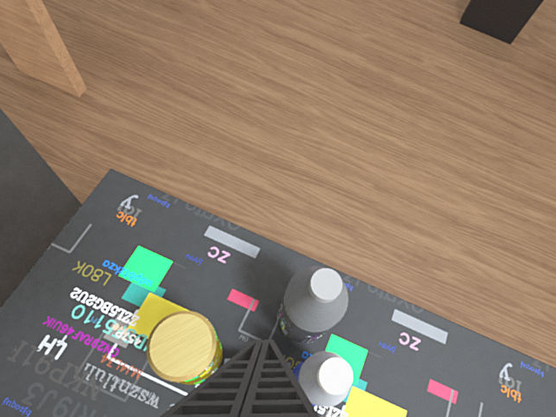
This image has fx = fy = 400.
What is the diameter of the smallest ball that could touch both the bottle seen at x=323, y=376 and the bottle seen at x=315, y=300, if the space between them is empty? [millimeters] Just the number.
20

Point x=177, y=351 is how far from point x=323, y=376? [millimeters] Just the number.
143

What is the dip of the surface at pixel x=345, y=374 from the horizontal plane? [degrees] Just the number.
0

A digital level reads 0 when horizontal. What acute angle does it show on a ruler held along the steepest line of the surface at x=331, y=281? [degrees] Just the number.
0

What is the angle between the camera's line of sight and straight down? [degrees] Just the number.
26

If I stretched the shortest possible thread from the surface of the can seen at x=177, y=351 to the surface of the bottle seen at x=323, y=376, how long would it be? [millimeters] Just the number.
87

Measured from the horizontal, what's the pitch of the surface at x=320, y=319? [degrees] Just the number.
60

